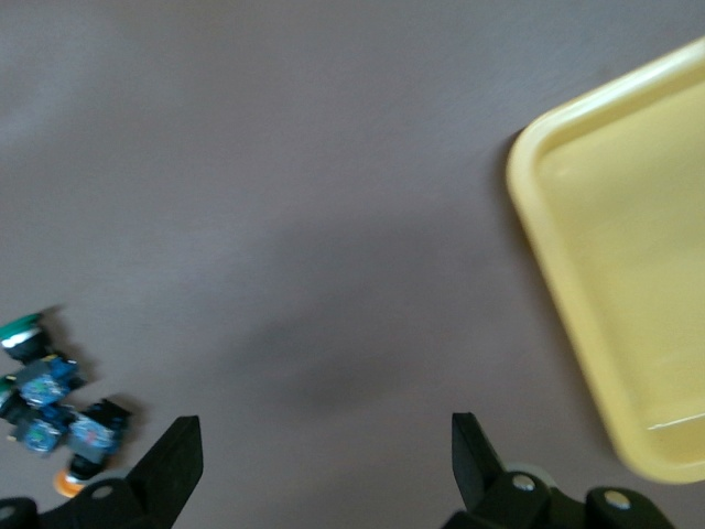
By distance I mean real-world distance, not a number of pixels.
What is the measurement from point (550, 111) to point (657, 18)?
0.285 feet

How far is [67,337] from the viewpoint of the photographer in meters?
0.38

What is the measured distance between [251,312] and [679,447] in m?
0.33

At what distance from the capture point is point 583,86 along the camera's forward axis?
27.2cm

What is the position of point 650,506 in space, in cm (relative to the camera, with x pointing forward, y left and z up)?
(9.4, -6.6, -5.3)

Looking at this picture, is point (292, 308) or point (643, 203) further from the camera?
point (292, 308)

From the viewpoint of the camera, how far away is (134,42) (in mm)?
317

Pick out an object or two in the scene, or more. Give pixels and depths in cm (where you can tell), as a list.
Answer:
- orange-capped button (72, 485)
- yellow tray (627, 255): 28.9 cm

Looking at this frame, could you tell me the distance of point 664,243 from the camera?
0.929ft

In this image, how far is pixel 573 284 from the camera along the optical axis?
0.28 metres

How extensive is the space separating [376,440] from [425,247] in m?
0.17

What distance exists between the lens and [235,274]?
0.34 m

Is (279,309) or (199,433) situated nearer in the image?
(199,433)

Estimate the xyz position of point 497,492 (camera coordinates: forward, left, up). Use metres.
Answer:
(0.101, -0.034, -0.054)

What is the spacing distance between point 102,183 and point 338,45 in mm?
218

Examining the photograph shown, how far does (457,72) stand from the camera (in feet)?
0.93

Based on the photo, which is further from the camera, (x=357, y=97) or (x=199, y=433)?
(x=357, y=97)

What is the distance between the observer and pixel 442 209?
11.92 inches
